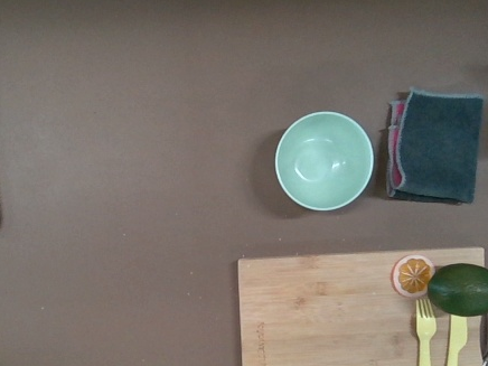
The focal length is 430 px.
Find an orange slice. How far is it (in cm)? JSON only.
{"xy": [412, 272], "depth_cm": 57.3}
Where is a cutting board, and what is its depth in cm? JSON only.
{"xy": [328, 331], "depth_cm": 58.9}
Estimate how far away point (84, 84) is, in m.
0.580
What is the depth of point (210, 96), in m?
0.576
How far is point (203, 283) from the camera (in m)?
0.602
